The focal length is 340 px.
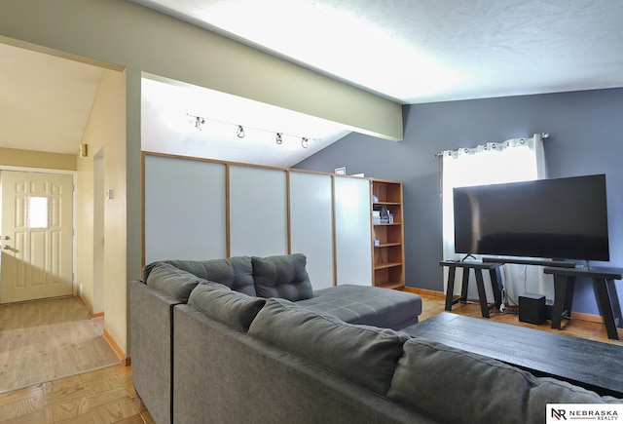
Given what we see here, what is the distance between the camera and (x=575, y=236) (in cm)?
347

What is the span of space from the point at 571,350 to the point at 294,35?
10.3ft

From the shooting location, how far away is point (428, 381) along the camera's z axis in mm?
735

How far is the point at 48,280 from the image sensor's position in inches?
196

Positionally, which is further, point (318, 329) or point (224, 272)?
point (224, 272)

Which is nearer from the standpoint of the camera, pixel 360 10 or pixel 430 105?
pixel 360 10

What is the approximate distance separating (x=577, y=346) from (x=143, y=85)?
4535 mm

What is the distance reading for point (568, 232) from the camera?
3.52 meters

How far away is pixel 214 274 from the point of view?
8.33ft

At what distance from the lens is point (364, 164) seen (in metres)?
6.08

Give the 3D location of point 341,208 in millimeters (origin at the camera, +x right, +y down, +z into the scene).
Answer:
(403, -53, 4625)

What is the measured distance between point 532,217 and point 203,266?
347cm

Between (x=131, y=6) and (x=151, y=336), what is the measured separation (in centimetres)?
255

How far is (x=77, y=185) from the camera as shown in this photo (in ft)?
17.0

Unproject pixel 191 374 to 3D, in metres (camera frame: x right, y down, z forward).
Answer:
(-0.51, 0.69, 1.44)

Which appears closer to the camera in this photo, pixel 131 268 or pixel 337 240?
pixel 131 268

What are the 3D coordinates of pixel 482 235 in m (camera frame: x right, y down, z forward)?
(2.07, 0.28, 4.12)

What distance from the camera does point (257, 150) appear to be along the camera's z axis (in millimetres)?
6246

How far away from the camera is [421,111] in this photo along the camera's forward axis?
526 cm

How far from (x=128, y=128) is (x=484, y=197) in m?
3.85

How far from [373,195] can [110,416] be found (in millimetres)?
4241

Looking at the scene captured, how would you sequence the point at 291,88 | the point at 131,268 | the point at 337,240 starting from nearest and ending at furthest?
the point at 131,268 < the point at 291,88 < the point at 337,240

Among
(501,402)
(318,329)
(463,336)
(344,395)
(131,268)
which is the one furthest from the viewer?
(131,268)
